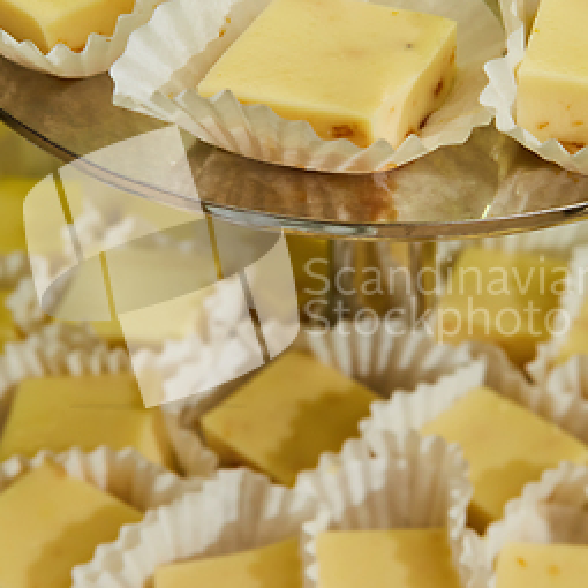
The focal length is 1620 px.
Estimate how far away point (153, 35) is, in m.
0.298
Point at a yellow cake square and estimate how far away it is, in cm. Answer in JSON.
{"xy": [342, 65], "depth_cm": 29.8}
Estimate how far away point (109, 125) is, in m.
0.295
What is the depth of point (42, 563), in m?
0.391
